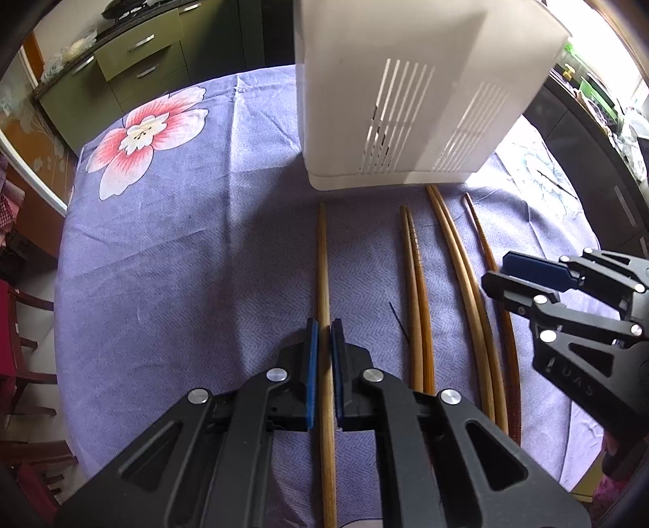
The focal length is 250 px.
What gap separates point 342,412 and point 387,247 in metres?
0.10

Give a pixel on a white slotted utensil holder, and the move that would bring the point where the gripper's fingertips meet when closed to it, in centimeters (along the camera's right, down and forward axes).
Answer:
(410, 102), offset (4.2, -11.3, -3.5)

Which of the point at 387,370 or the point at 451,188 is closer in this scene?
the point at 387,370

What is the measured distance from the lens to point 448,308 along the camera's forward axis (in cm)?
13.8

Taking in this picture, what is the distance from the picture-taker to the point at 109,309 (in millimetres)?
124

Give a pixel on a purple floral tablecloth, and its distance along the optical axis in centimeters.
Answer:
(183, 252), 14.2 centimeters

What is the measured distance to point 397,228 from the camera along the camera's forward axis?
155 mm

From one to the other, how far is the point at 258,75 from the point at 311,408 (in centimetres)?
31.7

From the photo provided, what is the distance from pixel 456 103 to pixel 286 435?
0.637 ft

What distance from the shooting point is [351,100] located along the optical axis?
0.09 m

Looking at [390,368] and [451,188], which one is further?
[451,188]

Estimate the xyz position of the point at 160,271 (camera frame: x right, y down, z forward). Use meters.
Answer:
(-0.104, 0.004, 0.136)

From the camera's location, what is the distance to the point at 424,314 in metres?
0.13

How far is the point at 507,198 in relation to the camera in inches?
6.80

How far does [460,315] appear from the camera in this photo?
0.449 ft

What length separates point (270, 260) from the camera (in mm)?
142

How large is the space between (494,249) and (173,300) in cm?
22.3

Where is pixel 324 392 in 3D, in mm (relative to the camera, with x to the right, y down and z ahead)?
(1, 64, 115)

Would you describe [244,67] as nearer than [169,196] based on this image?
No
